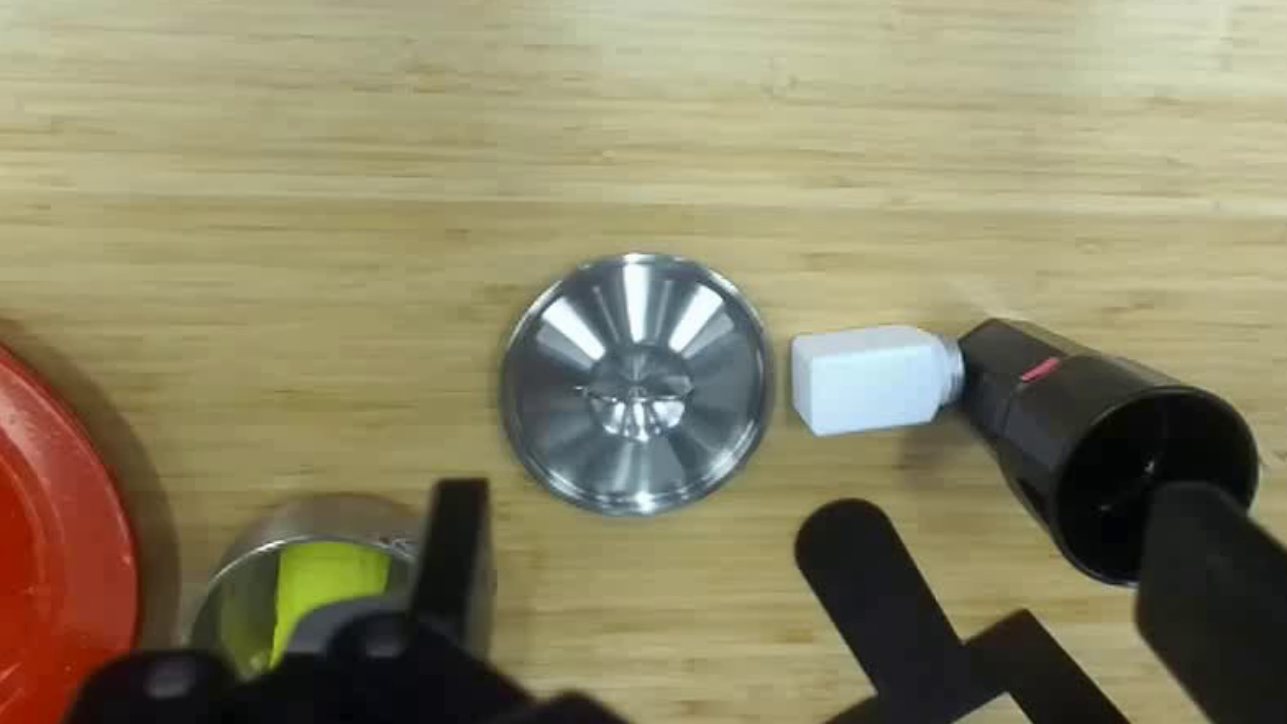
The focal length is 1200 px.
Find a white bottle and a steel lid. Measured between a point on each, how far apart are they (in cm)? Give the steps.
White bottle: pixel (870, 376), depth ≈ 49.9 cm
Steel lid: pixel (636, 384), depth ≈ 51.8 cm
Offset in the image plane ≈ 9.7 cm
Depth offset = 51.8 - 49.9 = 1.9 cm
Straight-line distance = sqrt(offset in the image plane^2 + depth offset^2) = sqrt(9.7^2 + 1.9^2) = 9.9 cm
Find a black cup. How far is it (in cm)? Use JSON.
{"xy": [1061, 421], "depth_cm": 43.7}
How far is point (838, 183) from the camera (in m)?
0.51
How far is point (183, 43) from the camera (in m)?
0.46
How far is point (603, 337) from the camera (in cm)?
50.9
